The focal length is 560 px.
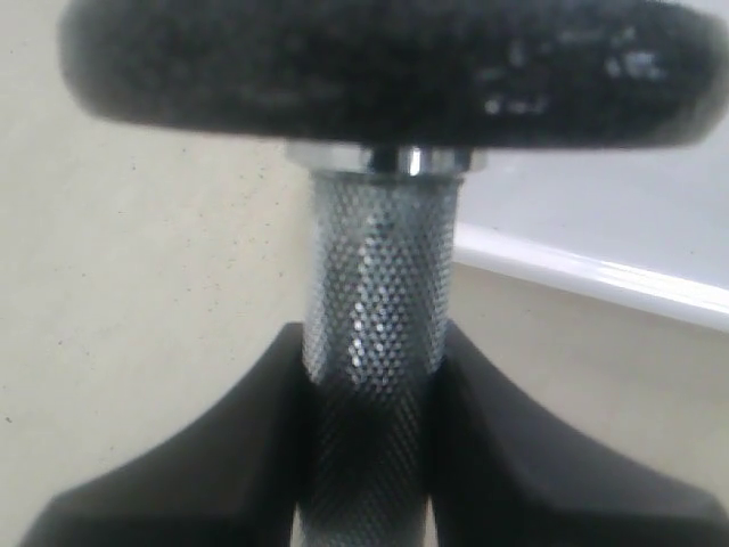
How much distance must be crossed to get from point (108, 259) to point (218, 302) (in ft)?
0.191

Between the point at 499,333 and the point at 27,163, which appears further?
the point at 27,163

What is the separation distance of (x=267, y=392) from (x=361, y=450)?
0.021 metres

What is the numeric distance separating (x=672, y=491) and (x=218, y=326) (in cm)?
19.1

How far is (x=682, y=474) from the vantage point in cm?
18.3

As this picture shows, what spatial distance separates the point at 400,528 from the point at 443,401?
0.99 inches

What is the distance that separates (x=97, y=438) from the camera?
0.219m

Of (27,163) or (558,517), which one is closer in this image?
(558,517)

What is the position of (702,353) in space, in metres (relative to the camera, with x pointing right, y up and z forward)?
(0.118, -0.037, 0.196)

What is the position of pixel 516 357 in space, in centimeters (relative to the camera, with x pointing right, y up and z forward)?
(5.6, -4.0, 20.5)

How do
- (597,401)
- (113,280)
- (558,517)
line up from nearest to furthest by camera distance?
(558,517)
(597,401)
(113,280)

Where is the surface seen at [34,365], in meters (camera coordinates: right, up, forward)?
(-0.137, -0.049, 0.236)

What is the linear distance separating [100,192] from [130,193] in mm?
15

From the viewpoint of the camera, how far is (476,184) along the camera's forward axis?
237 mm

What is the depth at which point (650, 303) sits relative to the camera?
0.674 ft

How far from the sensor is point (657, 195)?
221mm

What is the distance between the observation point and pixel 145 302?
0.240 metres

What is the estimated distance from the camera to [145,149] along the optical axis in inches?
10.77

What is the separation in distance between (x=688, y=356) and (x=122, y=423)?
21.0 cm

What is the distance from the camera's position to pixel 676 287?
0.206m

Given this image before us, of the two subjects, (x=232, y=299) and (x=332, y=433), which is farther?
(x=232, y=299)

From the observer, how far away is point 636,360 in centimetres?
19.9

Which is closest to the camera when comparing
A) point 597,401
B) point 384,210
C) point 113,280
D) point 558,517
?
point 558,517
